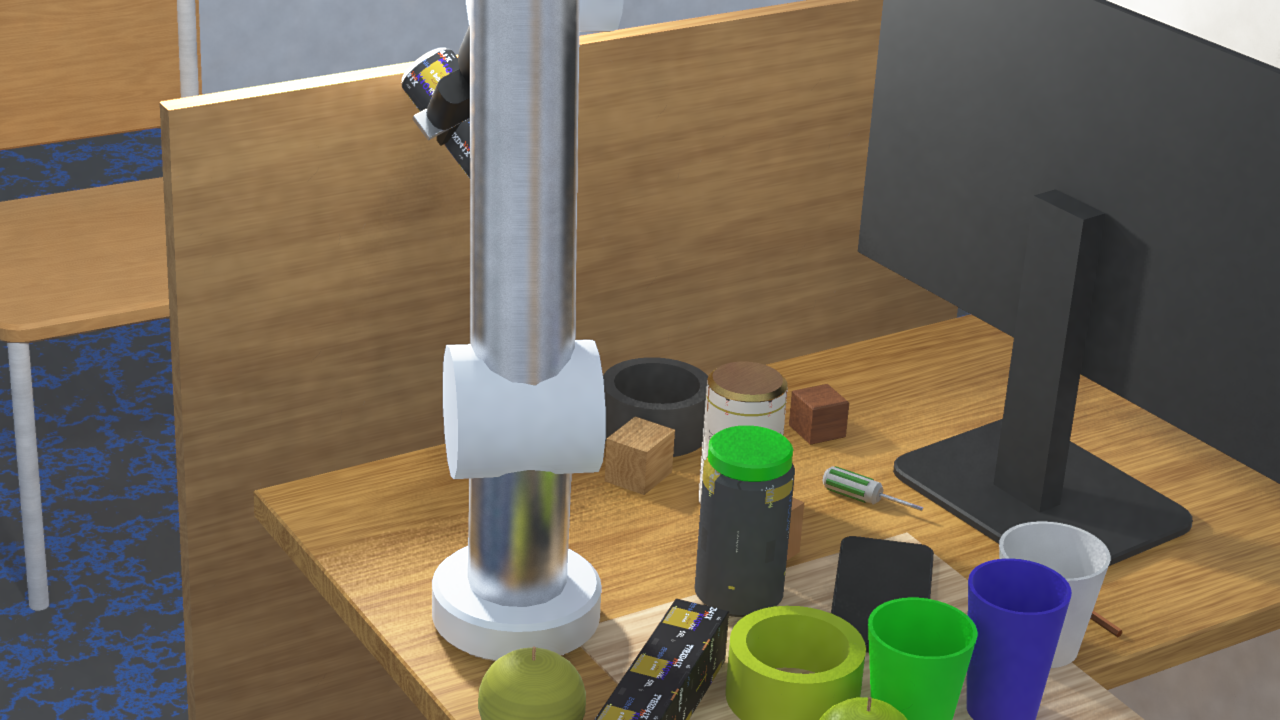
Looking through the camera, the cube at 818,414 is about 2.07 meters away.
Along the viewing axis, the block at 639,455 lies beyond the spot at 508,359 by 0.30 meters.
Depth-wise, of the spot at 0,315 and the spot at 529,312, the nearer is the spot at 529,312.
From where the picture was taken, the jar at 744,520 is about 1.78 meters away.
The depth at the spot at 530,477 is 1.71 meters.
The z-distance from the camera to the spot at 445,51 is 1.97 meters.
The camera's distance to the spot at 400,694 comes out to 2.33 meters.
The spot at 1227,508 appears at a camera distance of 2.02 meters.
